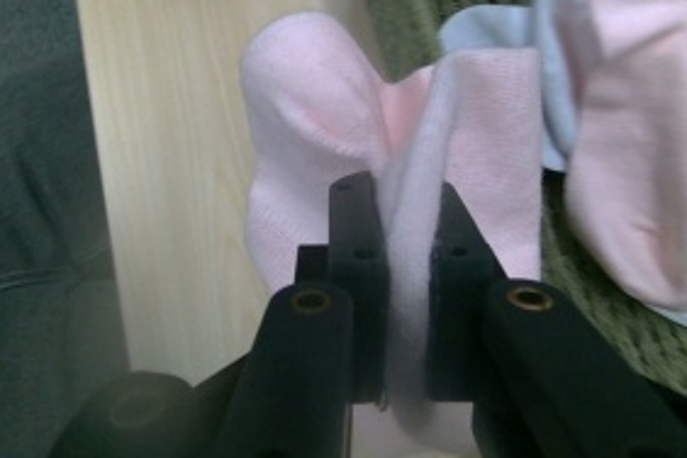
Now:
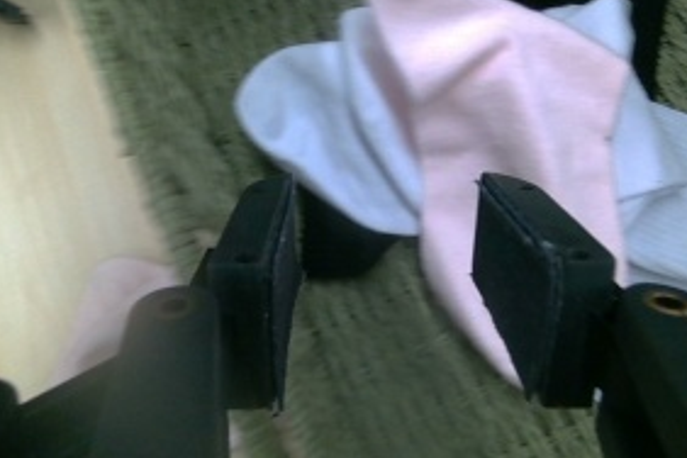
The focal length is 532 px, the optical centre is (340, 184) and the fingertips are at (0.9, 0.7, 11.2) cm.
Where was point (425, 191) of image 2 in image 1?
[579, 136]
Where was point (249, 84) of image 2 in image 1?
[445, 29]
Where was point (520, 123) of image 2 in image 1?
[680, 89]
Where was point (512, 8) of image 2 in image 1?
out of view
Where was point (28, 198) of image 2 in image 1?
[222, 94]
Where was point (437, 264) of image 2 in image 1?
[578, 196]
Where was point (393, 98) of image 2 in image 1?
[571, 57]
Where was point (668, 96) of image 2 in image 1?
out of view
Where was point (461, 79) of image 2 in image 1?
[639, 48]
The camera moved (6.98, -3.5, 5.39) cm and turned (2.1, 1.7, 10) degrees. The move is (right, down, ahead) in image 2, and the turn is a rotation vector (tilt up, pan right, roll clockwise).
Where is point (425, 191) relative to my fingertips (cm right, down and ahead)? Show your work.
Same point in image 1: (579, 136)
Lens distortion: small
Corrected for the turn = (579, 136) rotated by (-2.1, -1.7, -10) degrees = (549, 117)
Disparity in x = 549 - 425 = 124 px
Pixels from centre = 549 - 340 = 209 px
Depth = (focal length × move right - pixels from centre × move ahead) / disparity = (532 × 6.98 - 209 × 5.39) / 124 = (3713.36 - 1126.51) / 124 = 2586.85 / 124 = 20.9 cm
Right of the camera = (x - centre x) × depth / focal length = (425 - 340) × 20.9 / 532 = 3.3 cm
Down from the camera = (y - centre y) × depth / focal length = (191 - 184) × 20.9 / 532 = 0.3 cm
Offset = (right, down, depth) - fingertips = (3.3, 0.3, 20.9) - (0.9, 0.7, 11.2) = (2.4, -0.4, 9.7) cm
Between the fingers? no
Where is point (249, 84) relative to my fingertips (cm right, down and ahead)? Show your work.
Same point in image 1: (445, 29)
Lens distortion: small
Corrected for the turn = (445, 29) rotated by (-2.1, -1.7, -10) degrees = (401, 36)
Disparity in x = 401 - 249 = 152 px
Pixels from centre = 401 - 340 = 61 px
Depth = (focal length × move right - pixels from centre × move ahead) / disparity = (532 × 6.98 - 61 × 5.39) / 152 = (3713.36 - 328.79) / 152 = 3384.57 / 152 = 22.3 cm
Right of the camera = (x - centre x) × depth / focal length = (249 - 340) × 22.3 / 532 = -3.8 cm
Down from the camera = (y - centre y) × depth / focal length = (84 - 184) × 22.3 / 532 = -4.2 cm
Offset = (right, down, depth) - fingertips = (-3.8, -4.2, 22.3) - (0.9, 0.7, 11.2) = (-4.7, -4.9, 11.1) cm
Between the fingers? no
